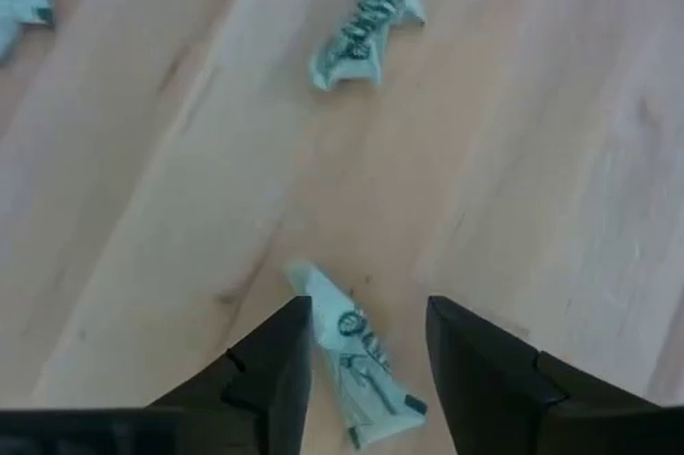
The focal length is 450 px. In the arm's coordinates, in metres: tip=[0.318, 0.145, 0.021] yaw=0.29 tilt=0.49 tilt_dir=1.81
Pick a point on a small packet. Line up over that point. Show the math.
Small packet: at (384, 410)
Spot straight below the gripper: (368, 317)
Offset right in the image ≈ 0.004 m
Offset up in the image ≈ -0.026 m
Image right, in the arm's axes = (cos(yaw), sin(yaw)) = (cos(0.29), sin(0.29)) = (0.958, 0.286)
Image up, in the arm's axes = (-sin(yaw), cos(yaw)) = (-0.286, 0.958)
Move = offset right × image right + offset up × image up = 0.004 × (0.958, 0.286) + (-0.026) × (-0.286, 0.958) = (0.011, -0.024) m
Goal = tip + move = (0.318, 0.145) + (0.011, -0.024) = (0.329, 0.121) m
Distance to move = √(0.011² + (-0.024)²) = 0.026 m
Already lined up (within 0.02 m)? 0.026 ≥ 0.02, so no
